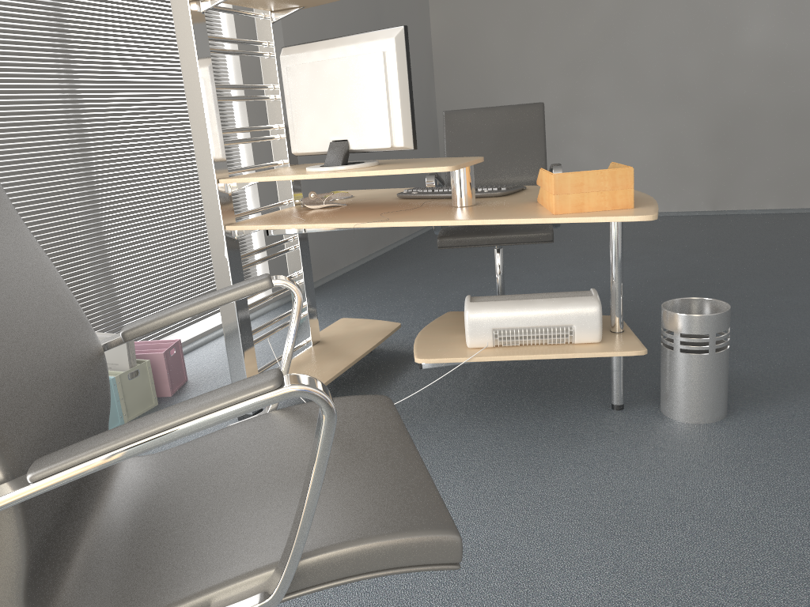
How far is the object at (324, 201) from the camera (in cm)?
265.6
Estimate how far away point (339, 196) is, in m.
2.92
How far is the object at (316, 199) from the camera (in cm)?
275.4
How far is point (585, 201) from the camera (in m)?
2.11
